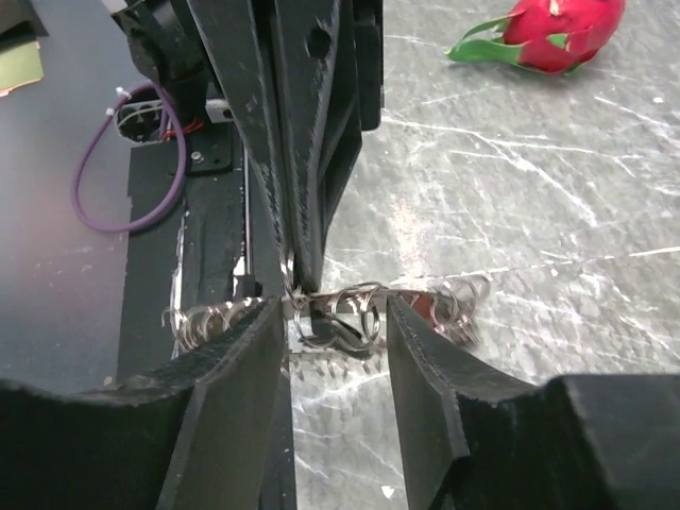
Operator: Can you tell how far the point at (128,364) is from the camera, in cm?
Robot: In this image, the depth of the point at (128,364) is roughly 37.2 cm.
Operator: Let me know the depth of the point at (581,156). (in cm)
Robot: The point at (581,156) has a depth from the camera of 44.2 cm.
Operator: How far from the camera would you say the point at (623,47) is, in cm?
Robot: Measured from the camera, the point at (623,47) is 50.1 cm away.
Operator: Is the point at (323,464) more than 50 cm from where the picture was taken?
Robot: no
